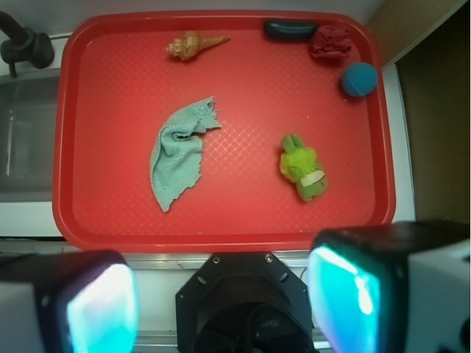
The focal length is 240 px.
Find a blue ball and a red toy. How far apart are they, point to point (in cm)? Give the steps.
Blue ball: pixel (359, 79), depth ≈ 28.2 cm
Red toy: pixel (331, 42), depth ≈ 28.2 cm
Offset across the image ≈ 5.6 cm
Depth offset = 28.2 - 28.2 = 0.0 cm
Total distance = √(offset across the image² + depth offset²) = √(5.6² + 0.0²) = 5.6 cm
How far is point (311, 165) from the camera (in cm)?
26.2
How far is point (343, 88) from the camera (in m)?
0.30
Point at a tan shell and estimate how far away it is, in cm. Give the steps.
Position in the image: (192, 46)
Edges: (191, 32), (201, 51)
Apparent size = √((201 - 191)² + (51 - 32)²) = 21 px
Real size ≈ 2.5 cm
Distance = focal length · real size / apparent size = 240 · 2.5 / 21 = 28.6 cm
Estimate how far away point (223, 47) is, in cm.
30.2
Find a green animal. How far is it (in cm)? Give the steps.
Position in the image: (303, 167)
Edges: (282, 141), (322, 193)
Apparent size = √((322 - 282)² + (193 - 141)²) = 66 px
Real size ≈ 7.2 cm
Distance = focal length · real size / apparent size = 240 · 7.2 / 66 = 26.2 cm
